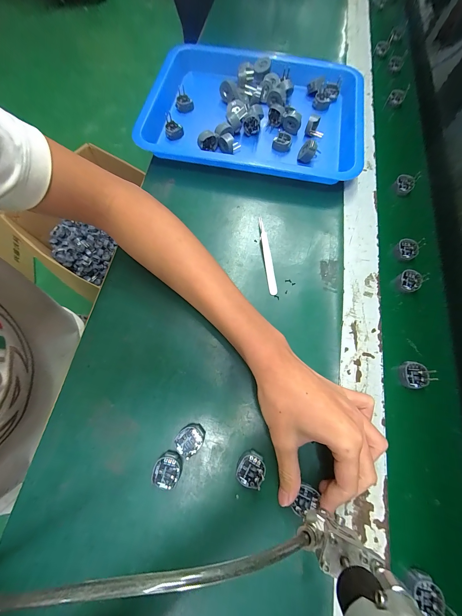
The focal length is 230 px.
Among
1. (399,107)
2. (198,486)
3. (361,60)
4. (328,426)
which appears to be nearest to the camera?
(328,426)

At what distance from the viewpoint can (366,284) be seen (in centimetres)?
29.7

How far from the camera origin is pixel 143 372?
26.0 centimetres

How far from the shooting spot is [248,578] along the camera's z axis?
20.7cm

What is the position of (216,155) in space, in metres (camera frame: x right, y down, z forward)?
(-0.020, -0.210, 0.322)

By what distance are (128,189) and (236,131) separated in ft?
0.748

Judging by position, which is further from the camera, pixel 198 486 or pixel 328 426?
pixel 198 486

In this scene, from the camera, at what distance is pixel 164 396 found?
25.1 centimetres

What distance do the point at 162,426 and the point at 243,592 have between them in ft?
0.499

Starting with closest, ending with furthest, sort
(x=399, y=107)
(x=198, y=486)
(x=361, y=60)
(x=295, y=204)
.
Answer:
1. (x=198, y=486)
2. (x=295, y=204)
3. (x=399, y=107)
4. (x=361, y=60)

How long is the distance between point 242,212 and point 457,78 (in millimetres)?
1027

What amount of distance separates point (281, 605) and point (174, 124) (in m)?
0.577

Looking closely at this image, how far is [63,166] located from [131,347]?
0.184 meters

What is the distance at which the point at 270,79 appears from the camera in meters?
0.388

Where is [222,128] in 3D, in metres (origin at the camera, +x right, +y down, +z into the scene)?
(-0.013, -0.268, 0.350)

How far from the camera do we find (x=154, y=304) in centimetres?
28.3

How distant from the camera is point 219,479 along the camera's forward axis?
22.5cm

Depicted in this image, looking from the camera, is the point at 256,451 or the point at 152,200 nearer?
the point at 256,451

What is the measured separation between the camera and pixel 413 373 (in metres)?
0.264

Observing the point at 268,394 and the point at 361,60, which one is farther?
the point at 361,60

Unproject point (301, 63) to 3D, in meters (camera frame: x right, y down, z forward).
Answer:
(0.124, -0.427, 0.410)

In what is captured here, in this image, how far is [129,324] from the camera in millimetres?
275

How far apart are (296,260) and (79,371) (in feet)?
0.937
